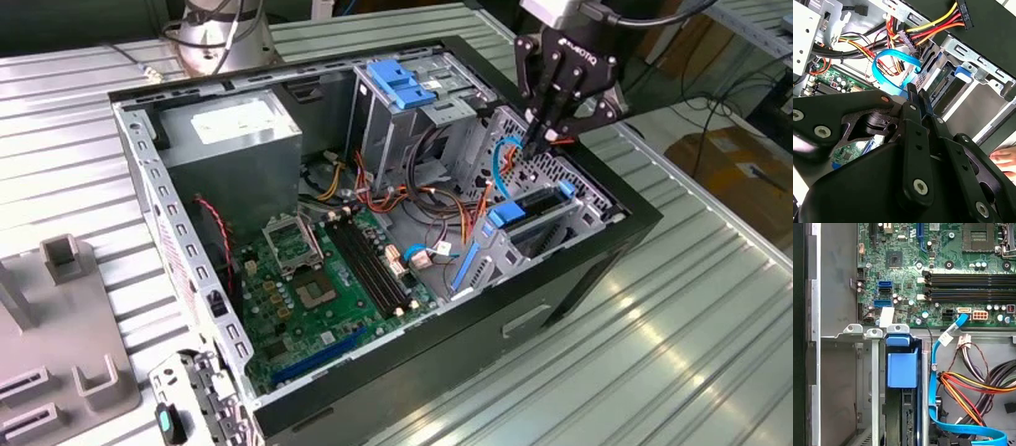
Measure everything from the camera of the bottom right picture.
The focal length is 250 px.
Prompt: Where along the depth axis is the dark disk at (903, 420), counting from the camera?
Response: 0.194 metres

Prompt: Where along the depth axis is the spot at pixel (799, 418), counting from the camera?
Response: 0.183 metres

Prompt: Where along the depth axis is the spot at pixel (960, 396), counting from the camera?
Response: 0.267 metres

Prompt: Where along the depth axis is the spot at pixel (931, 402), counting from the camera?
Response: 0.255 metres

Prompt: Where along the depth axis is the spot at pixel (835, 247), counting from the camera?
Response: 0.286 metres

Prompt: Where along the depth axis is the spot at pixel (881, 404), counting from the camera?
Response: 0.198 metres

